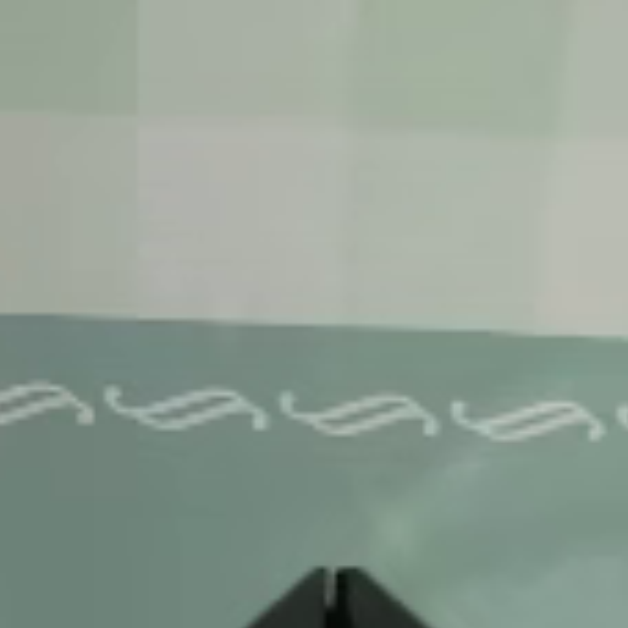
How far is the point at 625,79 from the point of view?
0.253m

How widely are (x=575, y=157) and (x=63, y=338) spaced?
0.112 m

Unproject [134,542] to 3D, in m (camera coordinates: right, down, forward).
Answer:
(-0.040, 0.052, 0.283)

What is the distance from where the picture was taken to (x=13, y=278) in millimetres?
260

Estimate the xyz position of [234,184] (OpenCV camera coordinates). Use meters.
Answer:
(-0.016, -0.026, 0.256)

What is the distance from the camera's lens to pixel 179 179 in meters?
0.255

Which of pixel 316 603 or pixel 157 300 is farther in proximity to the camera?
pixel 157 300

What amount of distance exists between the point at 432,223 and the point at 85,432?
0.087 metres

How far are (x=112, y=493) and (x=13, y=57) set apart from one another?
0.096 m

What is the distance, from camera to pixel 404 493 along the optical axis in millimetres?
283

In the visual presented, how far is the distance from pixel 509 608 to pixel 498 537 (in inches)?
0.77

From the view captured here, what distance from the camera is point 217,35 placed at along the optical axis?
24.6cm

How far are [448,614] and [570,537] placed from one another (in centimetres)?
3.4

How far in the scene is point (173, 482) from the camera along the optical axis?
0.279 m

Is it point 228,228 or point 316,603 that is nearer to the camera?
point 316,603

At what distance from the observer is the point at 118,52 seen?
246mm

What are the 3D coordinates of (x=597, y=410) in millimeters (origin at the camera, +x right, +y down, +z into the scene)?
(63, 21, 279)

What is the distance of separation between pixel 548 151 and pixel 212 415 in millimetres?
90

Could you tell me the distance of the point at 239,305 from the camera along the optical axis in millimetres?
265

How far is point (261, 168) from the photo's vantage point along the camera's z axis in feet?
0.838
